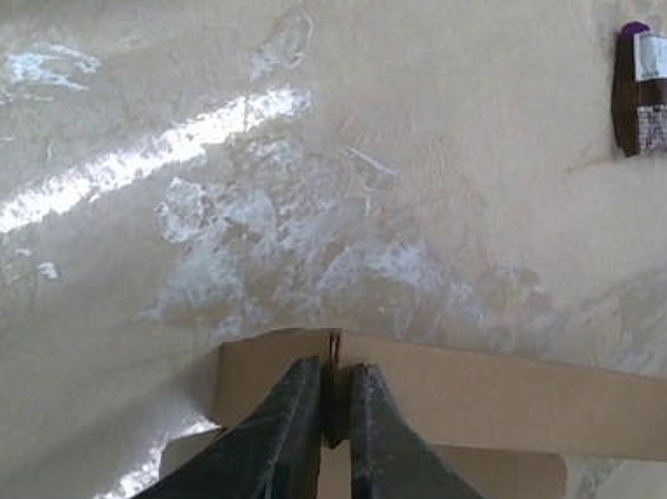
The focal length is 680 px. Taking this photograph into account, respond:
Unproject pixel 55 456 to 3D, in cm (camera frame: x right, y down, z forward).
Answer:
(-7.9, 5.8, 19.5)

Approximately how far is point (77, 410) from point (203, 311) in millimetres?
46

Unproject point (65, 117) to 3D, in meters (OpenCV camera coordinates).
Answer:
(-0.077, -0.038, 0.201)

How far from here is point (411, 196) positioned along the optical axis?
254 millimetres

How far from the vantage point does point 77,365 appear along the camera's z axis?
0.199 meters

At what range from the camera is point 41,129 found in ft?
0.650

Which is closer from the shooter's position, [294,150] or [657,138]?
[294,150]

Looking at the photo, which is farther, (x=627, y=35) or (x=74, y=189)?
(x=627, y=35)

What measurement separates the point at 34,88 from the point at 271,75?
0.073 metres

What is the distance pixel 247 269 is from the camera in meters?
0.224

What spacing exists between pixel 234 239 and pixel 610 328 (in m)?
0.179

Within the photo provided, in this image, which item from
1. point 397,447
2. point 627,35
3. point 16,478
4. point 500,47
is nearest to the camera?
point 397,447

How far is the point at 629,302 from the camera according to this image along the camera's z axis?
306mm

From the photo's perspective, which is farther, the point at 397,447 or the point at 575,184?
the point at 575,184

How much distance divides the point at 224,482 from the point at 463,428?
9.1 cm

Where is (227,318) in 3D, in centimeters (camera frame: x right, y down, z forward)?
(-3.4, 2.2, 22.0)

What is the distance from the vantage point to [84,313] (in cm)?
20.1

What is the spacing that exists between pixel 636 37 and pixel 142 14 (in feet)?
0.710

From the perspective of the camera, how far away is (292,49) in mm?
235

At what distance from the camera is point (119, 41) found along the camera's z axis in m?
0.210

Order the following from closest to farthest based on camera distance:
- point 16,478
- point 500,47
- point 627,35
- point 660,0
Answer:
point 16,478 → point 500,47 → point 627,35 → point 660,0

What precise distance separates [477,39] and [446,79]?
0.025 meters

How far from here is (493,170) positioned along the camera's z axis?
0.273m
